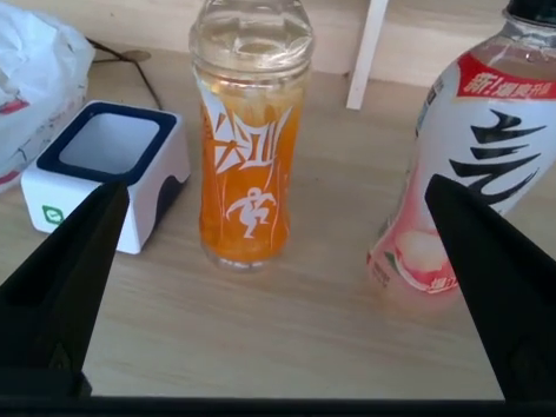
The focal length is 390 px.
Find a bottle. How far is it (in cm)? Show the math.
Pixel: (497, 120)
Edge pixels: (428, 93), (539, 178)
Span in the image = sqrt((539 - 428)^2 + (178 - 93)^2) = 140 px
Actual span: about 6.4 cm
Depth = focal length * actual span / span in the image = 390 * 6.4 / 140 = 17.8 cm
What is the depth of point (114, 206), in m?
0.11
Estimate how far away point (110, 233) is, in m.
0.11
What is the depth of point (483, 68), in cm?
16.7
